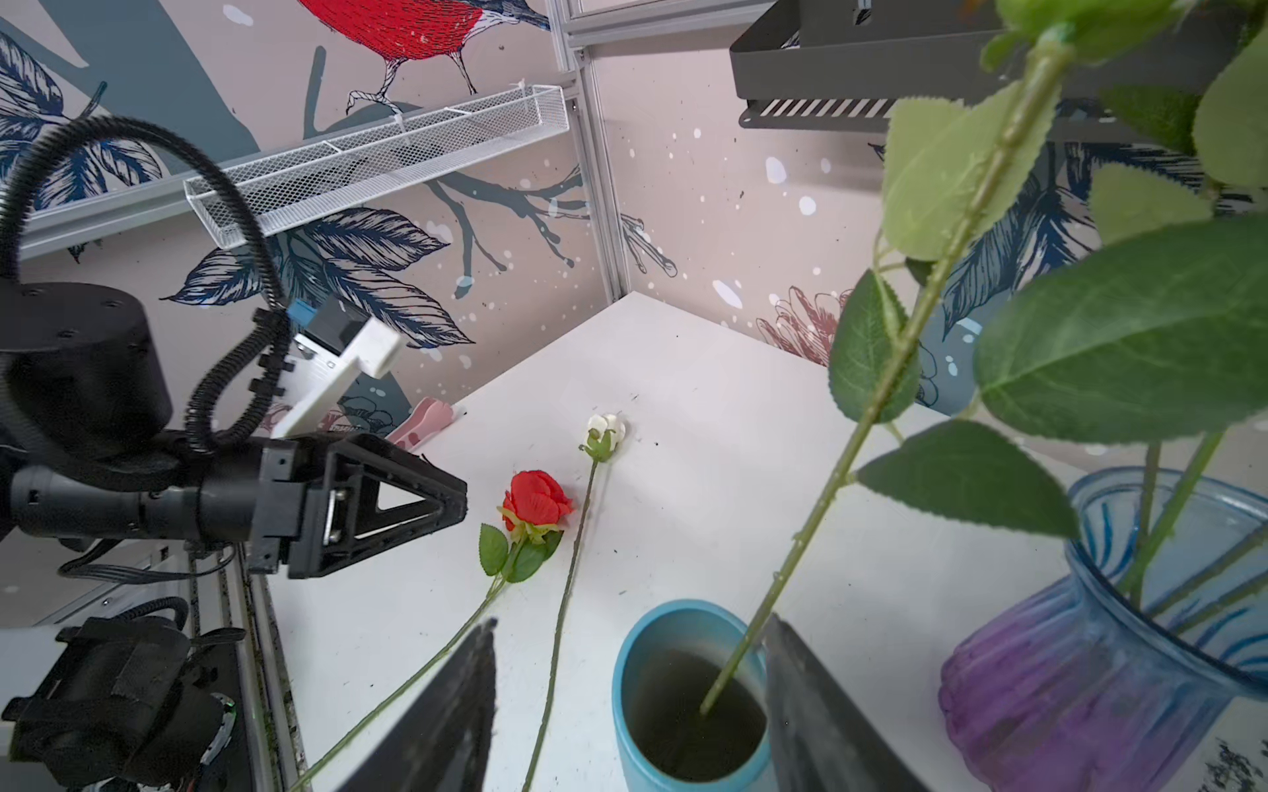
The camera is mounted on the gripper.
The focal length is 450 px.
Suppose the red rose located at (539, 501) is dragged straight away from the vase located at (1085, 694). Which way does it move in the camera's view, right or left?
left
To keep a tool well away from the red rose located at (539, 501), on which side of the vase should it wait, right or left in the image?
right
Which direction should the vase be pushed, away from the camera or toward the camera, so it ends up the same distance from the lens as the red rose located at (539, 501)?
away from the camera
